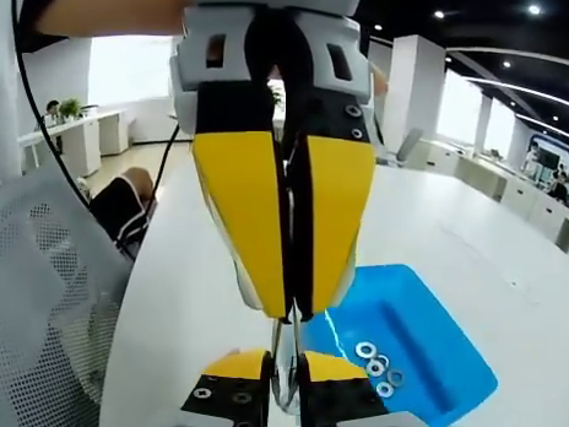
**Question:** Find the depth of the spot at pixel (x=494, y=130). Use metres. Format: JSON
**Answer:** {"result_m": 4.198}

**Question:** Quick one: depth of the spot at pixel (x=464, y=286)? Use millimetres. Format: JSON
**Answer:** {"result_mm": 311}

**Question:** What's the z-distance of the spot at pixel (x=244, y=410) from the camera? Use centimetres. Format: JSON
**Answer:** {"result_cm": 5.8}

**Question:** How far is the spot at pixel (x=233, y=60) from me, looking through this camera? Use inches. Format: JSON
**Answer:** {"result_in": 3.1}

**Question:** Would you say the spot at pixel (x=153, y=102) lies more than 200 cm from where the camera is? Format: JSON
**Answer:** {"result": true}

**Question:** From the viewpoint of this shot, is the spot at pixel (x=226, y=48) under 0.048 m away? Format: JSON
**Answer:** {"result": false}

